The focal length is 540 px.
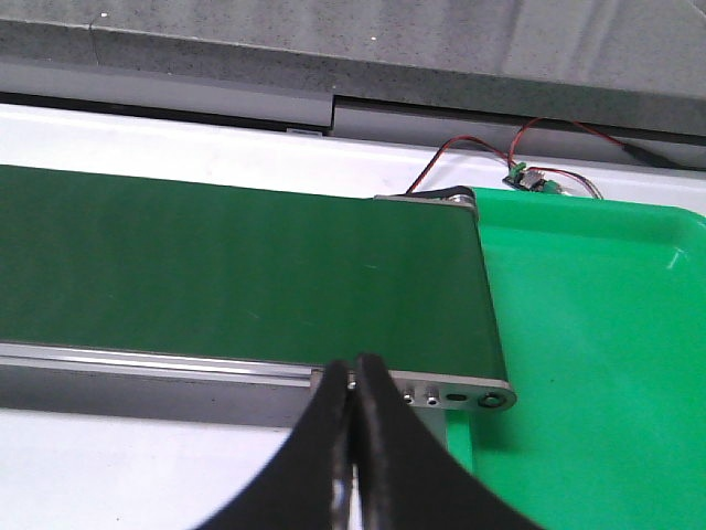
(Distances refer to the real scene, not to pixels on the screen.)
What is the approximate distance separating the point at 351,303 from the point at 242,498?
10.36 inches

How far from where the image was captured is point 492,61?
527 millimetres

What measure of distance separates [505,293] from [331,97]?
0.26 meters

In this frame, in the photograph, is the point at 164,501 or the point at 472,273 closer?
the point at 164,501

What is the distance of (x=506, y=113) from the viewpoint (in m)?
0.53

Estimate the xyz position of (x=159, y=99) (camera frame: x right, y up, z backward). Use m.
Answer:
(-0.193, 0.155, -0.556)

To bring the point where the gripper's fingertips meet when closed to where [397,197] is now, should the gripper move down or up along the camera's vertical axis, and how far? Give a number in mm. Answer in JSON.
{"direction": "up", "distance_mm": 73}

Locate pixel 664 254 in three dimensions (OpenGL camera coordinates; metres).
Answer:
(0.279, -0.002, -0.485)

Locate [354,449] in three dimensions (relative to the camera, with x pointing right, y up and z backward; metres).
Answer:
(0.001, -0.033, -0.090)

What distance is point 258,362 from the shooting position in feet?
0.97

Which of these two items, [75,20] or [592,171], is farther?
[592,171]

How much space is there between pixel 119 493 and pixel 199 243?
0.15 meters

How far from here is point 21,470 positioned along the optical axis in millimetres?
307

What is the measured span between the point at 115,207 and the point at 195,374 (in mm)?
141

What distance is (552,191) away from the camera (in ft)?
1.71

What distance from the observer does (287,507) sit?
6.4 cm

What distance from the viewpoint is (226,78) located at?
52.1 cm

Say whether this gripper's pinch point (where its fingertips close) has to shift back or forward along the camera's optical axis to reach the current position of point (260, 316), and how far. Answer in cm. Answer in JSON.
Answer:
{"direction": "forward", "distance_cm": 20.0}

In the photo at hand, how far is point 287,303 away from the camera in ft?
1.06

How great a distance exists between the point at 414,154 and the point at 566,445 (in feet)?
1.05

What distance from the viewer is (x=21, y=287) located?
1.028ft

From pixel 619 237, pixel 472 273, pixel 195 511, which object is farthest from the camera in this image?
pixel 619 237

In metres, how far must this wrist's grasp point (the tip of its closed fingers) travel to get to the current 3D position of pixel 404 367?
0.19

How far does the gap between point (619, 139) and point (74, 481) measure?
1.843 feet

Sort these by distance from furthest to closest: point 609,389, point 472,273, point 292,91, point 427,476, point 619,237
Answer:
point 292,91 → point 619,237 → point 609,389 → point 472,273 → point 427,476

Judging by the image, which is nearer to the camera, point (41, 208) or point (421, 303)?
point (421, 303)

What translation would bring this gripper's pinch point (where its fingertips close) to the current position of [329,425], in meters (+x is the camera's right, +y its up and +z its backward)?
(-0.006, 0.005, 0.032)
